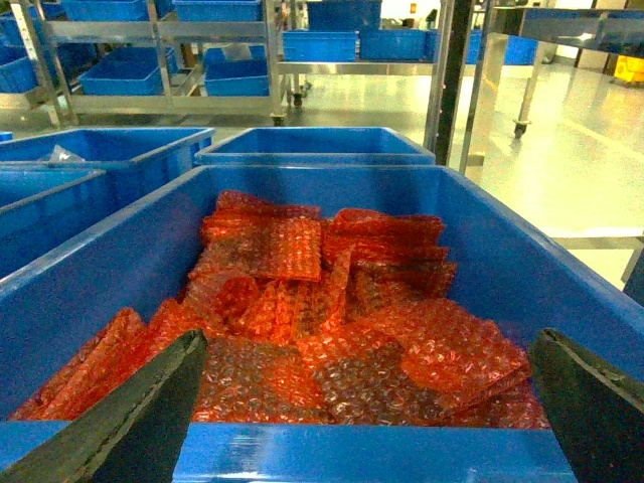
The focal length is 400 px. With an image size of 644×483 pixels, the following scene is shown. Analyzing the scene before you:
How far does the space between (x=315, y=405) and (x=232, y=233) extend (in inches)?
11.23

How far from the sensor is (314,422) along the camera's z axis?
236 mm

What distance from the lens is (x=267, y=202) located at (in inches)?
20.98

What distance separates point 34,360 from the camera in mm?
237

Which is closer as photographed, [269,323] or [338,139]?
[269,323]

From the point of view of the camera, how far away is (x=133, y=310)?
32.0 centimetres

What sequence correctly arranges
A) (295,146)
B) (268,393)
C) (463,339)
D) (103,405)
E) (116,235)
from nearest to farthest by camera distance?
(103,405) < (268,393) < (463,339) < (116,235) < (295,146)

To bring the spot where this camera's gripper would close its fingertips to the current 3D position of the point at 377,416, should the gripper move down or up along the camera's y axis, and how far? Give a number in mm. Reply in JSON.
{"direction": "down", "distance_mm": 75}

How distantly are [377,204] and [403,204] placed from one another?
36 millimetres

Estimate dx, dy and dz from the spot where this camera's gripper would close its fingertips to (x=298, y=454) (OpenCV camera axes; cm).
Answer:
(-1.9, 4.2, 2.6)

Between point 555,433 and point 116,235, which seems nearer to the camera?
point 555,433

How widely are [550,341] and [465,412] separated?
0.17 meters

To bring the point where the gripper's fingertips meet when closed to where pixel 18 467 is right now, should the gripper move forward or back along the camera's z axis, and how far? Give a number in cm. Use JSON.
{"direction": "back", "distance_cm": 4.2}

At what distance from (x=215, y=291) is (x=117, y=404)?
0.29 metres

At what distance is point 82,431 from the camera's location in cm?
6.6

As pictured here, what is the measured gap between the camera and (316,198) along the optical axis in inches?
22.33

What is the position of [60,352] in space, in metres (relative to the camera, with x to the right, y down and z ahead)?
(-0.171, 0.065, 0.257)

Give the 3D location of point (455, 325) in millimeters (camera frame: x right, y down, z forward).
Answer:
(94, 55, 299)

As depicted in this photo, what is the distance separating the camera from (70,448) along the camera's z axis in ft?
0.21

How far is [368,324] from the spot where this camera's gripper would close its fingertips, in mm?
220

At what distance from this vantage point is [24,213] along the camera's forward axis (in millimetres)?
401

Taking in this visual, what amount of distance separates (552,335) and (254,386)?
0.20 meters

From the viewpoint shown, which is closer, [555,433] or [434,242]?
[555,433]

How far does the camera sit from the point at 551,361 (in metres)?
0.09

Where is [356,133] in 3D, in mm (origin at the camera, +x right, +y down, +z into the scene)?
(69, -289, 991)

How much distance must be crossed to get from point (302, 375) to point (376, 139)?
2.665ft

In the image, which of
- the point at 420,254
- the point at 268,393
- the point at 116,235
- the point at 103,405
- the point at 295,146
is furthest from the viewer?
the point at 295,146
